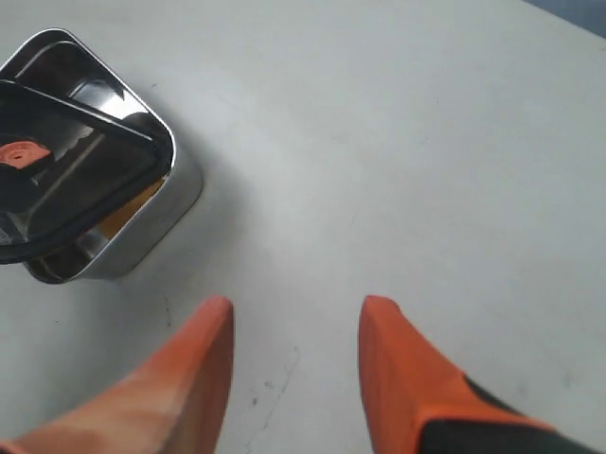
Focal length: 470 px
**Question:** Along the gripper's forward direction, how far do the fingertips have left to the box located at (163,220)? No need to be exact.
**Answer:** around 0.25 metres

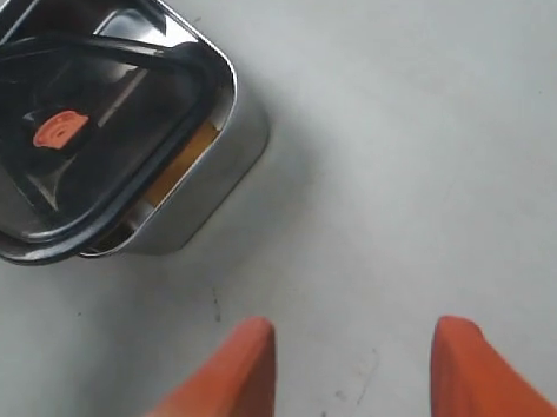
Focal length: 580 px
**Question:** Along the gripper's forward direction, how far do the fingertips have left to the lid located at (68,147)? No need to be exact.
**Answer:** around 0.24 metres

